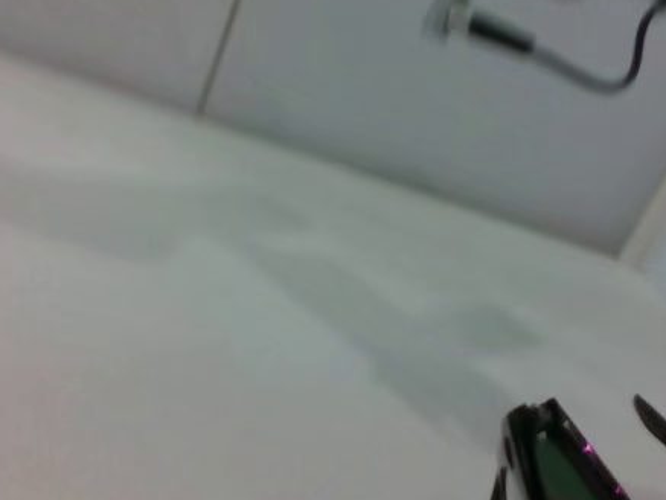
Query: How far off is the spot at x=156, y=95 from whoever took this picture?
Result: About 671 millimeters from the camera.
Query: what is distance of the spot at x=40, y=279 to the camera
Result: I'd estimate 409 millimeters.
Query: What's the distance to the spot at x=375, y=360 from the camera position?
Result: 455 millimeters, roughly.
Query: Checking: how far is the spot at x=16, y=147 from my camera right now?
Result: Estimated at 519 millimeters.
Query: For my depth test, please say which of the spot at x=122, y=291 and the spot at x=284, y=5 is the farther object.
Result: That's the spot at x=284, y=5.
